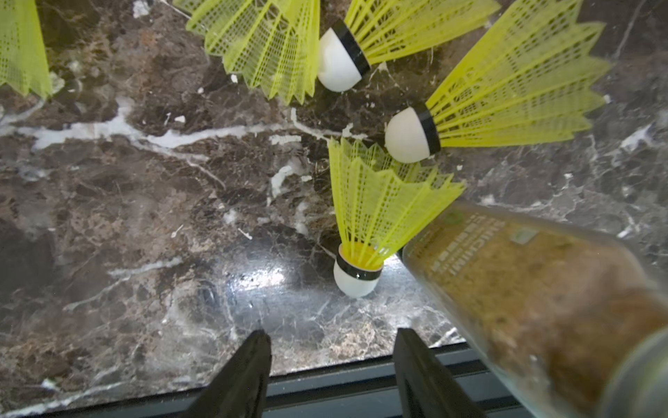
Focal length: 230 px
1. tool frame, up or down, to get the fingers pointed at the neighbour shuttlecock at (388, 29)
You'd move up.
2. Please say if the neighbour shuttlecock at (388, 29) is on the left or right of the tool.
Right, as far as I can tell.
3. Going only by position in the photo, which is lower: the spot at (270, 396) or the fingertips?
In the photo, the spot at (270, 396) appears lower than the fingertips.
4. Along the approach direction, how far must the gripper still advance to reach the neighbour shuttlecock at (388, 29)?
0.067 meters along the approach axis.
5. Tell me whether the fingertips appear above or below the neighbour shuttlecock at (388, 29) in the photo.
The fingertips appear below the neighbour shuttlecock at (388, 29) in the photo.
